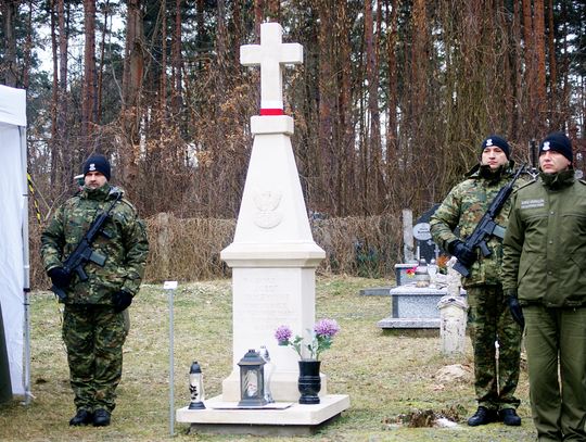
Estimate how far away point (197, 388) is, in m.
7.762
